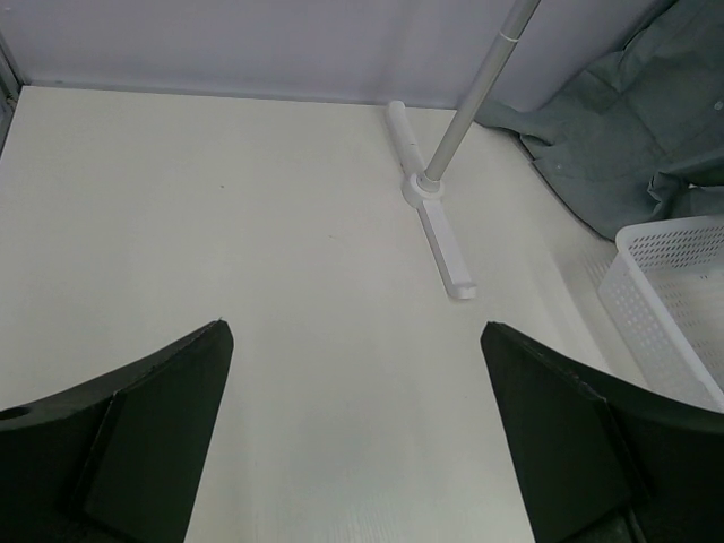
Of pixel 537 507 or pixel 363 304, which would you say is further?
pixel 363 304

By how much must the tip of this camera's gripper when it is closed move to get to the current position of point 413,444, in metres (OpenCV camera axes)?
(0.055, 0.159, 0.317)

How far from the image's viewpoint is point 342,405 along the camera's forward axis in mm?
471

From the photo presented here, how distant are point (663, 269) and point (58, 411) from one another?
0.79 m

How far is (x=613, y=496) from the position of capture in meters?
0.07

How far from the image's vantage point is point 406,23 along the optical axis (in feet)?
2.18

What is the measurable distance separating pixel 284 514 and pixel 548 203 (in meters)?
0.59

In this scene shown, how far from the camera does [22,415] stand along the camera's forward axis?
7.0 cm

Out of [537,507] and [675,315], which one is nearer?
[537,507]

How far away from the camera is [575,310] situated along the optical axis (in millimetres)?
609

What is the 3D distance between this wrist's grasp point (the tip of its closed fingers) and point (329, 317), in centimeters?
37.8

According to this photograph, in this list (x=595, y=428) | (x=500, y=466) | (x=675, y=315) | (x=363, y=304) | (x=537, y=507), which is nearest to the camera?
(x=595, y=428)

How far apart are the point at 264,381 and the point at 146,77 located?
509 millimetres

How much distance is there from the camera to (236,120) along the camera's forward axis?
664 mm

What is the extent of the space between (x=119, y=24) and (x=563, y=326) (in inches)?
28.65

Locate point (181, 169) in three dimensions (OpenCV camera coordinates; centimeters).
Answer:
(-24.6, -14.4, 59.3)

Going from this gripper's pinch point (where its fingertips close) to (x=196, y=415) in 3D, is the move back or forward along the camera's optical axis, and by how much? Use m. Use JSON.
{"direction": "back", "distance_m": 0.031}

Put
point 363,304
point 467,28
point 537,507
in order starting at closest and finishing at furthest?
point 537,507, point 363,304, point 467,28

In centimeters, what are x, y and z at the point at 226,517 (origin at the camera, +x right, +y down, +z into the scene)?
(-12.4, 21.9, 39.6)

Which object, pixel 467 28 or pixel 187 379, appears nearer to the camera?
pixel 187 379

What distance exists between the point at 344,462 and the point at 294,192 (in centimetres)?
35.6

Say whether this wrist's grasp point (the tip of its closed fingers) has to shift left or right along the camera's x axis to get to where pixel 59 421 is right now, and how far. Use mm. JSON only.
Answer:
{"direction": "left", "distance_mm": 45}

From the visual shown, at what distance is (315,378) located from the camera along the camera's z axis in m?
0.48

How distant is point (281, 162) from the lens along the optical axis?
0.64m

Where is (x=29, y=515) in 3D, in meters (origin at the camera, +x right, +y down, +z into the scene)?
(-0.048, 0.035, 0.063)

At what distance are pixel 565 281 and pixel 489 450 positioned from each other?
28.4 cm

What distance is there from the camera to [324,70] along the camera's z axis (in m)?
0.71
